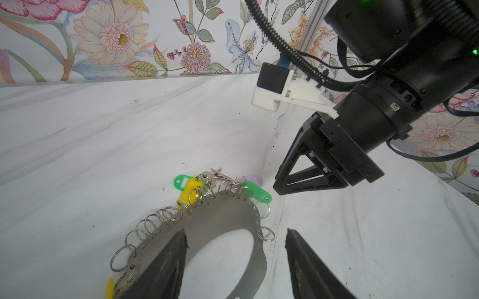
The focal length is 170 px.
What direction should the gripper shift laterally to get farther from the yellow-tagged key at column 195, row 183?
right
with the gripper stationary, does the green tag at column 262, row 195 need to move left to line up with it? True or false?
true
